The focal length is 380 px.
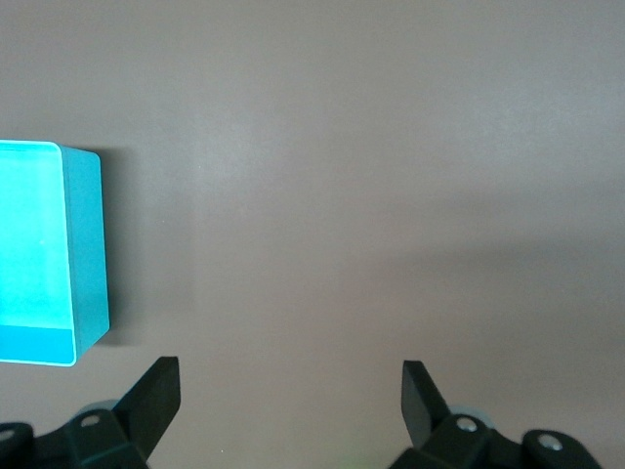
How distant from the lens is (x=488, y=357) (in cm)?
61.0

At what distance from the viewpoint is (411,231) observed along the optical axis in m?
0.586

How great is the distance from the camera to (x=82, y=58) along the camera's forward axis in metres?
0.576

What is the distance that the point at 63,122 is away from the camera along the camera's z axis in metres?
0.594

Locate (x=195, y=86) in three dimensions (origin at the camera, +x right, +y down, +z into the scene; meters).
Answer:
(-0.182, -0.231, 0.572)

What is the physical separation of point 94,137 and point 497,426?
810 millimetres

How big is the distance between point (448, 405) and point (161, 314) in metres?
0.505

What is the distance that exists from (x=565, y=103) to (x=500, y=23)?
5.82 inches

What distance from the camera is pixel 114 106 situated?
585 mm

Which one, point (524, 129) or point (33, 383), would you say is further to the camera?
point (33, 383)

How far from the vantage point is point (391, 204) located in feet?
1.908

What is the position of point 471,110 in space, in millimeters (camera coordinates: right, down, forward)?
(228, -188, 552)

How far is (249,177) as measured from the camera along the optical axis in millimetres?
589

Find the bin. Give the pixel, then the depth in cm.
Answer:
(86, 254), 57.5 cm

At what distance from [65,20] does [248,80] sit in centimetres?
29.2

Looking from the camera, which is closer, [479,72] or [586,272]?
[479,72]

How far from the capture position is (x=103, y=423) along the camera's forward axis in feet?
0.338

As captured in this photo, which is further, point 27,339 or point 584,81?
point 27,339
